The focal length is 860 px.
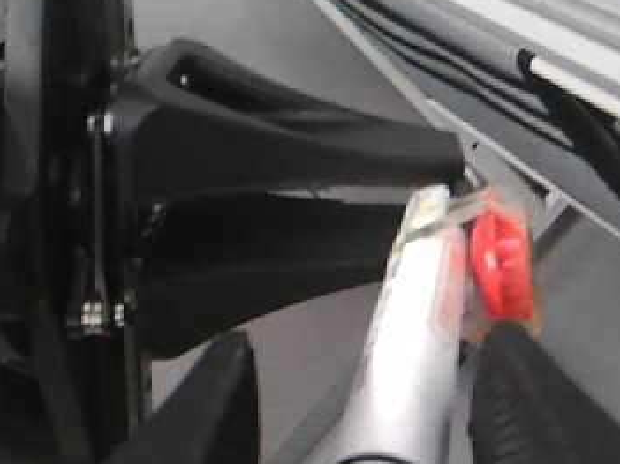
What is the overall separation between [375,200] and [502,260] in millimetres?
55

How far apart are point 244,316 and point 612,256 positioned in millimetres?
1125

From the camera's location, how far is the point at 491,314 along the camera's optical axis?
0.506 ft

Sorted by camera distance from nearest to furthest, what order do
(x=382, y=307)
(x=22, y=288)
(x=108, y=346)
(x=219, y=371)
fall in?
(x=219, y=371) → (x=382, y=307) → (x=22, y=288) → (x=108, y=346)

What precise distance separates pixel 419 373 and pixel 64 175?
0.290 feet

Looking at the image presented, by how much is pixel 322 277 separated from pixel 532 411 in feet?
0.333

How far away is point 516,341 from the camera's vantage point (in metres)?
0.105

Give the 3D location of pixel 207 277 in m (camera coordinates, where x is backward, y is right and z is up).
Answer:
(-0.186, -0.021, -0.009)

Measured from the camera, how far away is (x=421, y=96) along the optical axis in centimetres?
99.8

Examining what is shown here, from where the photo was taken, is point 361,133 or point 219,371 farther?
point 361,133

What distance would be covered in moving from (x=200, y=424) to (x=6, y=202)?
94 millimetres

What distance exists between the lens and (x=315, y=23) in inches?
36.93

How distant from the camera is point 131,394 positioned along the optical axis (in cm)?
20.7

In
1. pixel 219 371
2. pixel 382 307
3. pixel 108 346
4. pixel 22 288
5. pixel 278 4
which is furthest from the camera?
pixel 278 4

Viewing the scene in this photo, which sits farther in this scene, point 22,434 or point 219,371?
point 22,434

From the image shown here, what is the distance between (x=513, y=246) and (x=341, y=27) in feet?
2.664

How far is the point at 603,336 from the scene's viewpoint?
118.0 centimetres

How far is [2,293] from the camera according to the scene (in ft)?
0.557

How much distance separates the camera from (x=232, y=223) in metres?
0.197

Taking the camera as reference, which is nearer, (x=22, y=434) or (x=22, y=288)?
(x=22, y=288)

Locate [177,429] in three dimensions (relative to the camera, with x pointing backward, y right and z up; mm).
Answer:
(-89, -13, -19)

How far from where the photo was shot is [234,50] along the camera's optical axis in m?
0.926

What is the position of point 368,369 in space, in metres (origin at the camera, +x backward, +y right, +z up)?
(-0.126, 0.008, -0.020)
